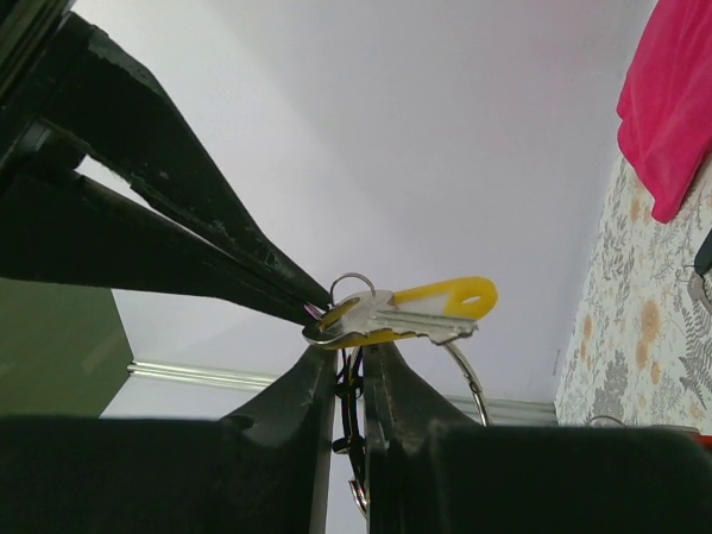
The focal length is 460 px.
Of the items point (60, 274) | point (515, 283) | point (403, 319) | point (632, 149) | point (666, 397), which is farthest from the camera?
point (515, 283)

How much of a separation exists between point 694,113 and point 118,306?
1.034 m

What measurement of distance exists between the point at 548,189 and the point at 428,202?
18.3 centimetres

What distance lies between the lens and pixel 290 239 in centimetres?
83.5

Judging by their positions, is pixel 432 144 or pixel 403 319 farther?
pixel 432 144

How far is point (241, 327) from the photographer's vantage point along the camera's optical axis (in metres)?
0.965

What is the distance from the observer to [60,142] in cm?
9.1

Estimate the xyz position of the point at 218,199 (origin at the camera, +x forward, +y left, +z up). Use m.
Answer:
(0.107, 0.032, 0.016)

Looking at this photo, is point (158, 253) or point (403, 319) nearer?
point (158, 253)

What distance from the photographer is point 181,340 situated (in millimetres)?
1018

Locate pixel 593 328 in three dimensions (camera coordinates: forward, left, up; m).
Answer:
(0.666, -0.347, -0.090)

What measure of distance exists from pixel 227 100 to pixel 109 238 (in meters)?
0.694

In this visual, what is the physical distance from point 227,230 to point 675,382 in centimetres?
46.6

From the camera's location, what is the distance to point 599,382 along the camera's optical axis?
0.626 meters

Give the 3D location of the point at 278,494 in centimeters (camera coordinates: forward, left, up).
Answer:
(4.6, 0.8, -2.3)

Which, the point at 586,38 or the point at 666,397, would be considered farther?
the point at 586,38

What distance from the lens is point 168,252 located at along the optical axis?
0.339 feet

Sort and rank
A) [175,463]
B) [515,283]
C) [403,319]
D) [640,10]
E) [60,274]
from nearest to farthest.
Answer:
[175,463], [60,274], [403,319], [640,10], [515,283]

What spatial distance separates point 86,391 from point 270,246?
2.297 metres

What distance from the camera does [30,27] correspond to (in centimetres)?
8.6

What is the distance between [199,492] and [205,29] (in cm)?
77.1

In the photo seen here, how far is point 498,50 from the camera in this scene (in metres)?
0.622

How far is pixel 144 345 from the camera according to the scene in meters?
1.050
